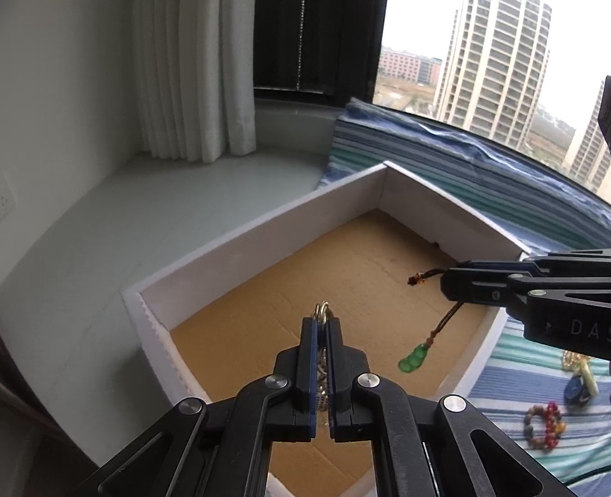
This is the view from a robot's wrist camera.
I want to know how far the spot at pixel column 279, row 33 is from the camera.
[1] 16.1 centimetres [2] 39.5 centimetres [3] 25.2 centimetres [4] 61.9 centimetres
4
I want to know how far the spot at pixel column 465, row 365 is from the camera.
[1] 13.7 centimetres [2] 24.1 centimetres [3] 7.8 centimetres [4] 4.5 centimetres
2
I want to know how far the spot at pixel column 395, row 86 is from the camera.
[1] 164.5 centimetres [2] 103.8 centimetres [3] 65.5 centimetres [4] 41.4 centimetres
3
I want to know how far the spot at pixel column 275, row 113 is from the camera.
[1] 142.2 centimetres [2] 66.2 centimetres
2
